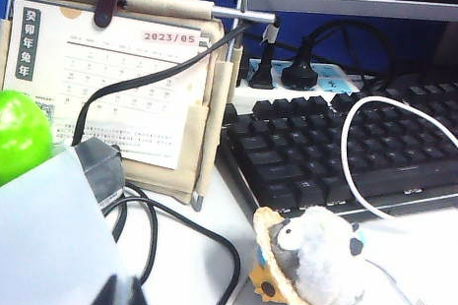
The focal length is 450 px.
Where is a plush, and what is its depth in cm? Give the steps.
Position in the image: (310, 265)
Edge pixels: (255, 261), (363, 269)
Span in pixels = sqrt((363 - 255)^2 + (269 - 261)^2) = 108 px
Physical span: about 6.1 cm
Distance from the camera = focal length * physical span / span in pixels = 450 * 6.1 / 108 = 25.4 cm
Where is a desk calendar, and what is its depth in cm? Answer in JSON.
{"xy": [63, 58], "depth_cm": 37.0}
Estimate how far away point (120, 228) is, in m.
0.334
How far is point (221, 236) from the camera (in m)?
0.335
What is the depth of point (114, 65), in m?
0.360
